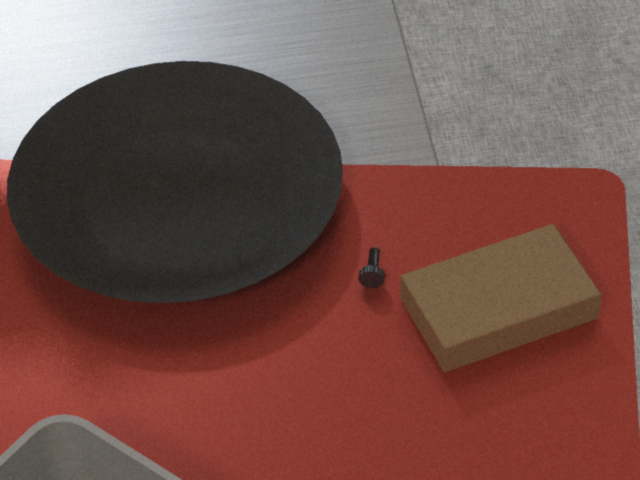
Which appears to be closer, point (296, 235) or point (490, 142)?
point (296, 235)

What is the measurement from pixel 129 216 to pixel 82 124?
0.238 feet

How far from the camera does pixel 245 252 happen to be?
1.179m

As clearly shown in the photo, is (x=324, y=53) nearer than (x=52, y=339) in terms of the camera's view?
No

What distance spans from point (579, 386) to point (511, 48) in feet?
4.657

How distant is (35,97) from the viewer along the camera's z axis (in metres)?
1.282

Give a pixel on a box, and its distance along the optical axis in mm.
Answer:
(499,297), 1132 mm

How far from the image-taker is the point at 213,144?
1241 mm

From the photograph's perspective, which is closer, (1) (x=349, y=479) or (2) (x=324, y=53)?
(1) (x=349, y=479)

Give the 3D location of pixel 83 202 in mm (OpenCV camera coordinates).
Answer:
(-135, -21, 1213)

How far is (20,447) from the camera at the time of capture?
101.0cm

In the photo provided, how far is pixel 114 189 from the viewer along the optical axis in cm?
121.9

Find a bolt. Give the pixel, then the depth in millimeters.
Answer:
[372, 271], 1157 millimeters

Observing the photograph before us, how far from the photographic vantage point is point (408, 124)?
1255mm

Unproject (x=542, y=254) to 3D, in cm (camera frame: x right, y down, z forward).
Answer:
(12.0, 0.8, 115.2)

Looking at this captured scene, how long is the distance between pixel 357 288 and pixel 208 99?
16.4 centimetres

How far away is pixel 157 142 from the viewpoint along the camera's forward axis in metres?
1.244

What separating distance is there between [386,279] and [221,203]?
0.108m

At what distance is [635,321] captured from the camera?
2.213 m
